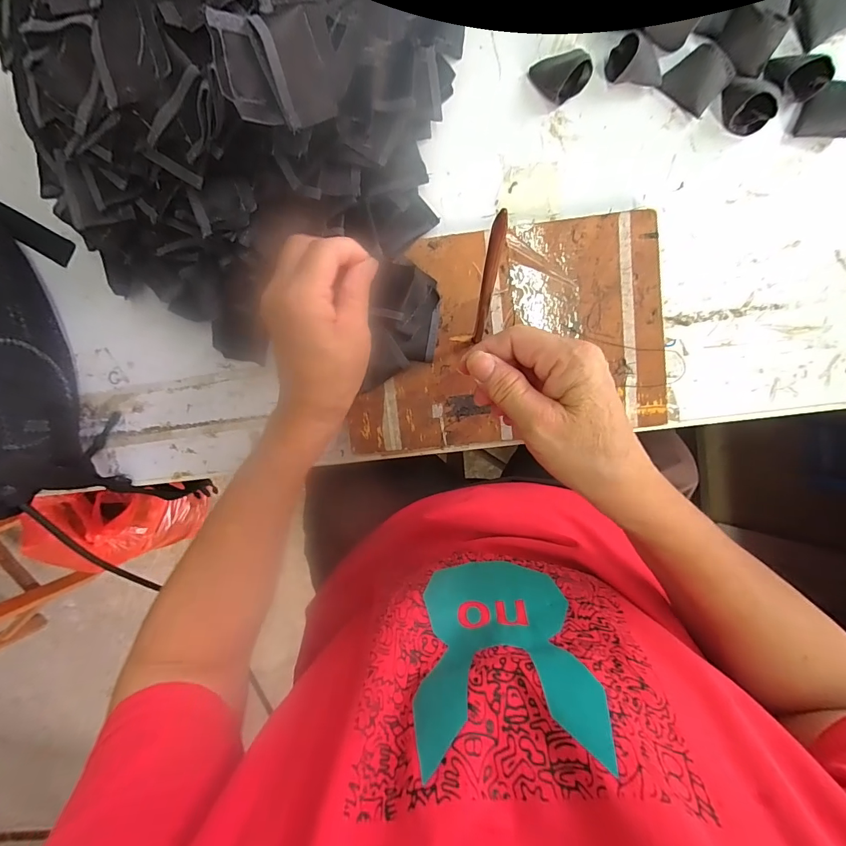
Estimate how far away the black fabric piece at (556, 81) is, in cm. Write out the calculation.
Edge pixels: (537, 90), (590, 57)
Real size ≈ 5.0 cm
Size in the image = √((590 - 537)² + (90 - 57)²) = 62 px
Focal length ≈ 410 px
Depth = focal length × real size / size in the image = 410 × 5.0 / 62 = 33.1 cm
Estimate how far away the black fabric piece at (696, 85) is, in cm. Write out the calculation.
Edge pixels: (721, 50), (674, 103)
Real size ≈ 5.5 cm
Size in the image = √((721 - 674)² + (103 - 50)²) = 71 px
Depth = focal length × real size / size in the image = 410 × 5.5 / 71 = 31.8 cm
